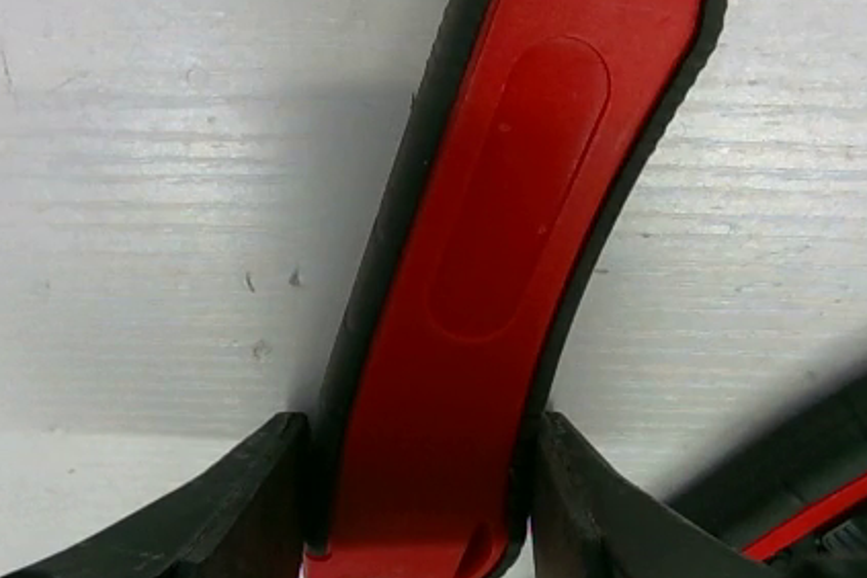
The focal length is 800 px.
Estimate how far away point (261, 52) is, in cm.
11.1
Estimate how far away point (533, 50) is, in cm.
9.8
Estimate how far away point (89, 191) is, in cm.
12.2
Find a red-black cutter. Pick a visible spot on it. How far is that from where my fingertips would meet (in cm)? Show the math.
Where the fingertips would meet: at (416, 430), depth ≈ 14.9 cm
Red-black cutter: at (587, 7), depth ≈ 9.6 cm
Forward = object depth - fingertip depth = 9.6 - 14.9 = -5.3 cm
Right of the fingertips ≈ 2.3 cm
Down from the fingertips ≈ -5.7 cm
Total distance = √(forward² + right² + down²) = √((-5.3)² + 2.3² + (-5.7)²) = 8.1 cm
